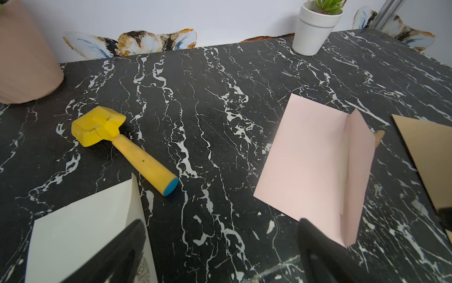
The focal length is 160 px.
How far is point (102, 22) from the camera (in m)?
0.34
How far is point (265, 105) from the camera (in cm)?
29.9
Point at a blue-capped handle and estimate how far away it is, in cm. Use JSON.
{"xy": [117, 142], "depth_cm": 20.9}
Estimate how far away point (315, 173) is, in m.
0.23
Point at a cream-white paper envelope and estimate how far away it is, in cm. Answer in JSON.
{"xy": [81, 233], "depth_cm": 17.2}
